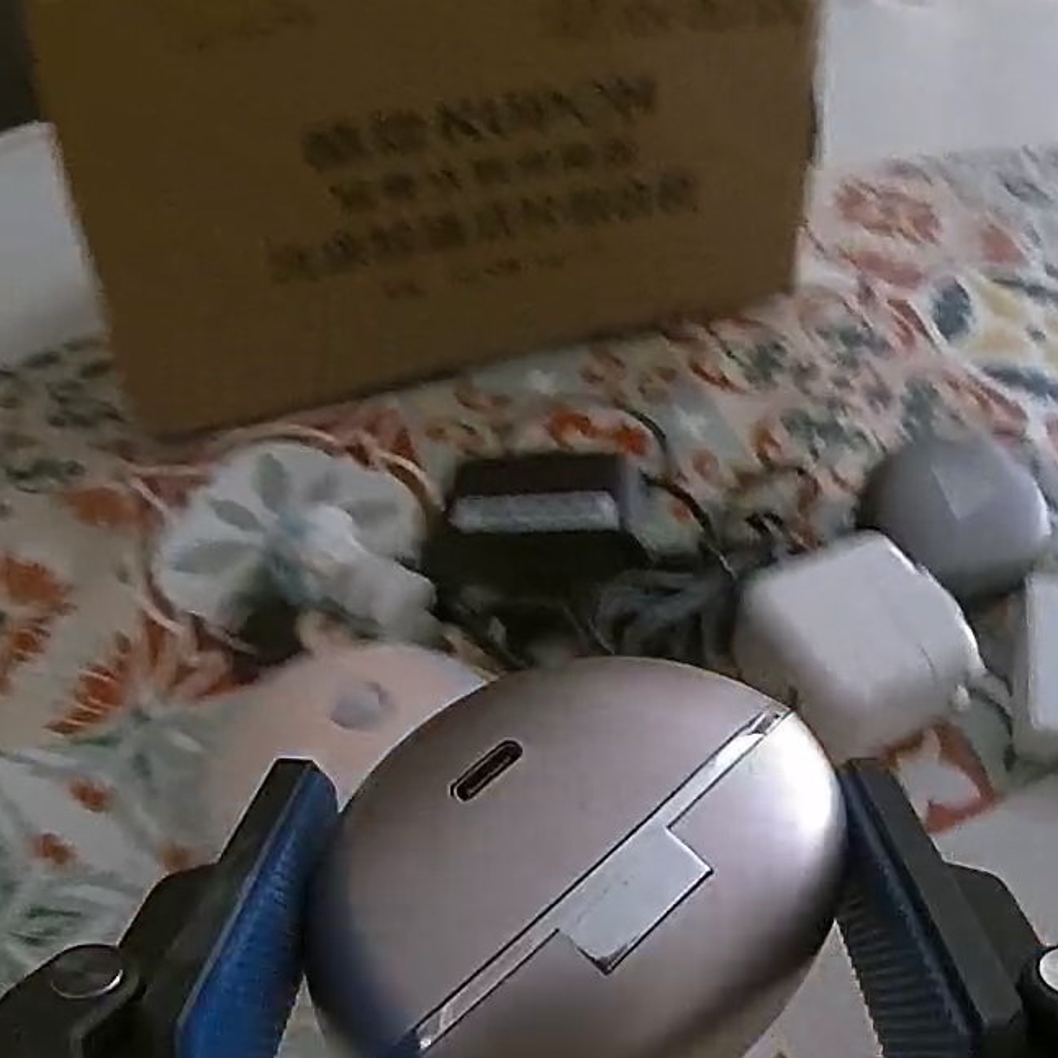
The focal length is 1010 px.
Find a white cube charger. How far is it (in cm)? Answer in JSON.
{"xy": [847, 634], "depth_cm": 21.7}
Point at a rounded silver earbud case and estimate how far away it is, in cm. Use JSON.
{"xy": [583, 885], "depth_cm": 9.2}
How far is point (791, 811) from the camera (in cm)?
9.9
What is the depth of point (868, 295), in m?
0.365
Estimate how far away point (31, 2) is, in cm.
19.8
